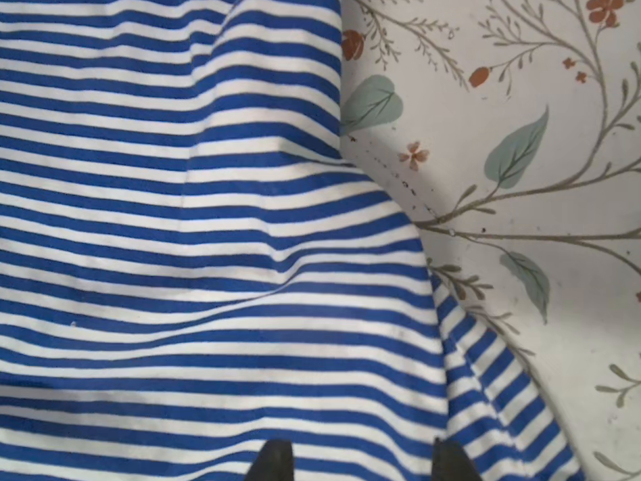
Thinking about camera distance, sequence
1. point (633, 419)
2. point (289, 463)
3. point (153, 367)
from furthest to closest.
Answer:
point (153, 367), point (633, 419), point (289, 463)

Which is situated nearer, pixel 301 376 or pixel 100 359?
pixel 301 376

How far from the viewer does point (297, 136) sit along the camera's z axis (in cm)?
17.2

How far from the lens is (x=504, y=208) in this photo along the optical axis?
16.6 centimetres

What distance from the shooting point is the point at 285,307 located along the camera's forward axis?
0.608ft

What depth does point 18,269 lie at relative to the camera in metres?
0.214

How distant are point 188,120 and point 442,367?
0.138 meters

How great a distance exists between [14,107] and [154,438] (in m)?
0.150

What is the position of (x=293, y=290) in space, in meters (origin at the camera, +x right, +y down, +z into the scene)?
(-0.010, 0.018, 0.184)

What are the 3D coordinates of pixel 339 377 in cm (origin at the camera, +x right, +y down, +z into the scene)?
(0.8, 5.0, 18.1)

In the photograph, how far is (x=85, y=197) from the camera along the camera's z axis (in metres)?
0.206

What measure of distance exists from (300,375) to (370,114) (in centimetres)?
10.1

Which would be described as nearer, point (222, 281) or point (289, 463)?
point (289, 463)

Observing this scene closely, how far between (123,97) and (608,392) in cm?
22.2

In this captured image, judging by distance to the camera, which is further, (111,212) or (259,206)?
(111,212)

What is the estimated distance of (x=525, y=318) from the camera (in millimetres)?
165

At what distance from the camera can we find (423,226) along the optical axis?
0.569 ft

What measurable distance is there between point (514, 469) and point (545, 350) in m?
0.043

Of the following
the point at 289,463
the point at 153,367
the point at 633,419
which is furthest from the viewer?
the point at 153,367

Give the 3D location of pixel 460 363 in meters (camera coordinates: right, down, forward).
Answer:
(0.054, 0.043, 0.170)

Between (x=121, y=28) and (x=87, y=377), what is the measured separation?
14.1 cm

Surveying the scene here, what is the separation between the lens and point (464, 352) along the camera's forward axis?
170 millimetres

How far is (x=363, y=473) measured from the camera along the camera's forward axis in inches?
7.14
